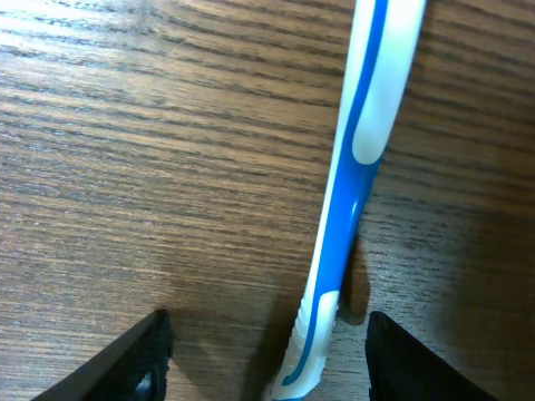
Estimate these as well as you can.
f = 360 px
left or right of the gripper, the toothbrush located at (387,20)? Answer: right
